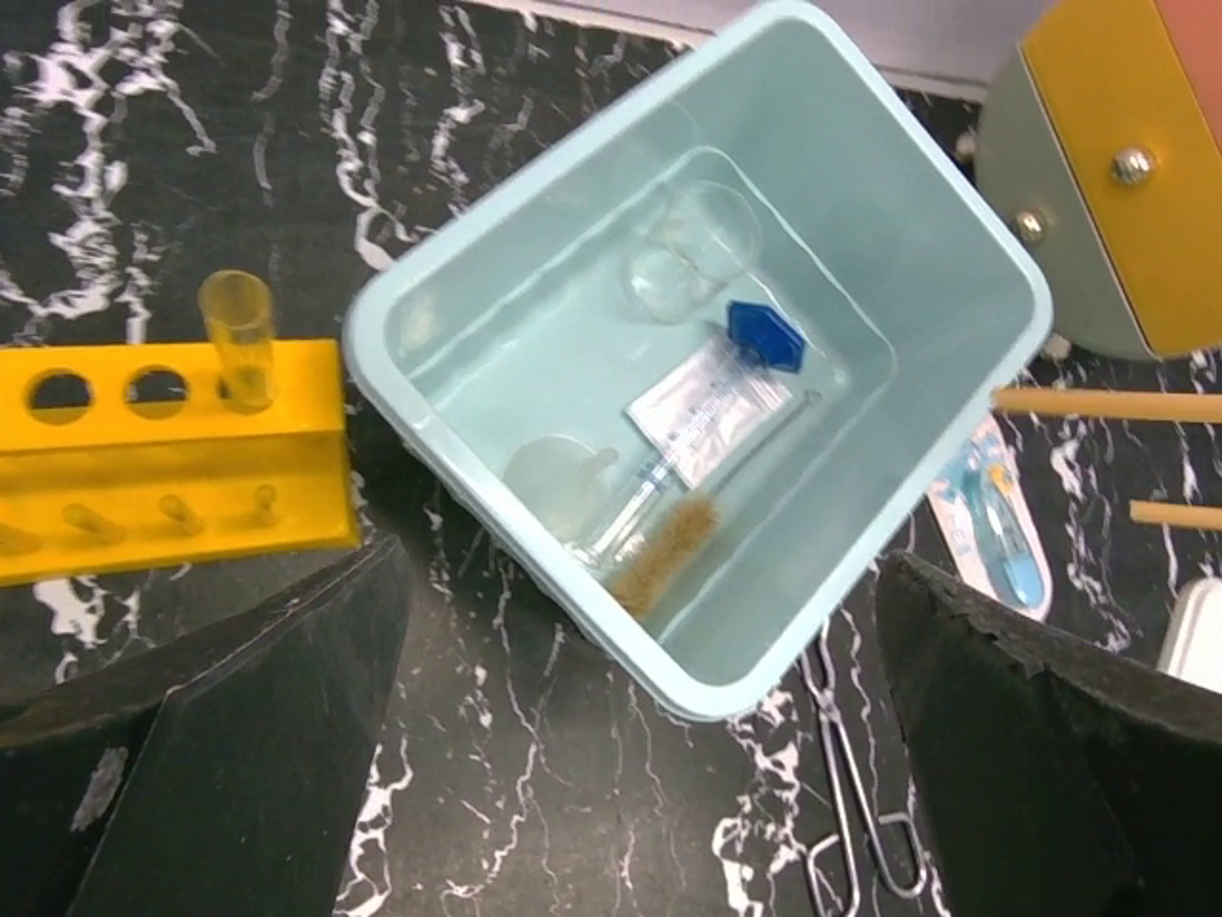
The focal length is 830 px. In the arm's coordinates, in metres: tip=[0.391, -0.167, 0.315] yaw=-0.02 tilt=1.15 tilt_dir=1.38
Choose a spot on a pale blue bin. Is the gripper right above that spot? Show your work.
Pale blue bin: at (505, 352)
Going straight down, the gripper lands at: (428, 632)
Offset right in the image ≈ 0.029 m
Offset up in the image ≈ 0.151 m
Image right, in the arm's axes = (cos(yaw), sin(yaw)) = (cos(-0.02), sin(-0.02)) = (1.000, -0.020)
Image up, in the arm's axes = (-sin(yaw), cos(yaw)) = (0.020, 1.000)
Move = offset right * image right + offset up * image up = 0.029 * (1.000, -0.020) + 0.151 * (0.020, 1.000) = (0.032, 0.150) m
Goal = tip + move = (0.391, -0.167) + (0.032, 0.150) = (0.423, -0.017) m
Distance to move = sqrt(0.032^2 + 0.150^2) = 0.153 m
Lined up (within 0.02 m)? 0.153 >= 0.02, so no
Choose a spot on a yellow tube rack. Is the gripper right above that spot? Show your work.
Yellow tube rack: at (14, 491)
Going straight down, the gripper lands at: (428, 632)
Offset right in the image ≈ -0.179 m
Offset up in the image ≈ 0.052 m
Image right, in the arm's axes = (cos(yaw), sin(yaw)) = (cos(-0.02), sin(-0.02)) = (1.000, -0.020)
Image up, in the arm's axes = (-sin(yaw), cos(yaw)) = (0.020, 1.000)
Move = offset right * image right + offset up * image up = -0.179 * (1.000, -0.020) + 0.052 * (0.020, 1.000) = (-0.178, 0.056) m
Goal = tip + move = (0.391, -0.167) + (-0.178, 0.056) = (0.213, -0.111) m
Distance to move = sqrt((-0.178)^2 + 0.056^2) = 0.187 m
Lined up (within 0.02 m)? 0.187 >= 0.02, so no
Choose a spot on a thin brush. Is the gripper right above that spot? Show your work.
Thin brush: at (684, 533)
Going straight down, the gripper lands at: (428, 632)
Offset right in the image ≈ 0.133 m
Offset up in the image ≈ 0.056 m
Image right, in the arm's axes = (cos(yaw), sin(yaw)) = (cos(-0.02), sin(-0.02)) = (1.000, -0.020)
Image up, in the arm's axes = (-sin(yaw), cos(yaw)) = (0.020, 1.000)
Move = offset right * image right + offset up * image up = 0.133 * (1.000, -0.020) + 0.056 * (0.020, 1.000) = (0.134, 0.053) m
Goal = tip + move = (0.391, -0.167) + (0.134, 0.053) = (0.525, -0.114) m
Distance to move = sqrt(0.134^2 + 0.053^2) = 0.144 m
Lined up (within 0.02 m)? 0.144 >= 0.02, so no
